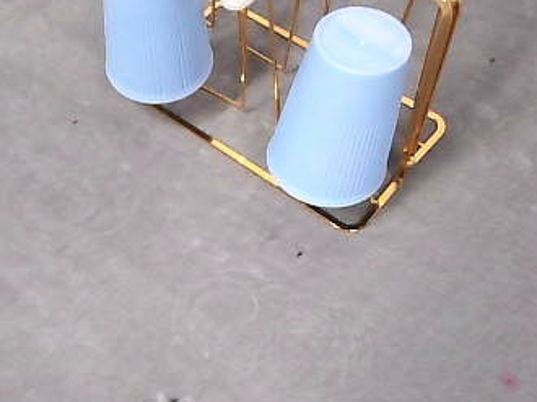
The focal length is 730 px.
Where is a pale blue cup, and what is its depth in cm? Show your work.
Location: (158, 41)
Edges: (105, 10), (201, 5)
Size in pixels = √((201 − 105)² + (10 − 5)²) = 96 px
Real size ≈ 6.4 cm
Depth = focal length × real size ÷ size in pixels = 730 × 6.4 ÷ 96 = 48.7 cm
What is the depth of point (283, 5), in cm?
63.6
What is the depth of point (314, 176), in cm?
47.6
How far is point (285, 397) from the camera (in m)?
0.48
